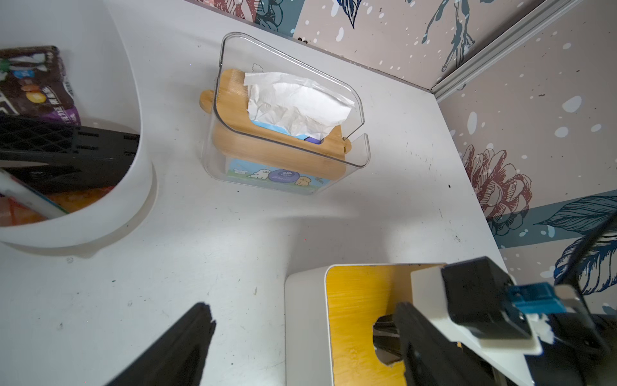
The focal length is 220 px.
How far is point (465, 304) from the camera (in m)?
0.108
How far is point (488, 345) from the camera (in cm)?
11.2
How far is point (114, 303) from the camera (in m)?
0.191
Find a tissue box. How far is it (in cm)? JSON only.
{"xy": [245, 148], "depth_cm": 21.5}
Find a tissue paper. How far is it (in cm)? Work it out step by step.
Location: (290, 102)
Edge pixels: (247, 87), (341, 122)
Size in pixels = sqrt((341 - 247)**2 + (122 - 87)**2) = 100 px
True size ~ 11.7 cm
Depth = focal length * true size / size in pixels = 220 * 11.7 / 100 = 25.7 cm
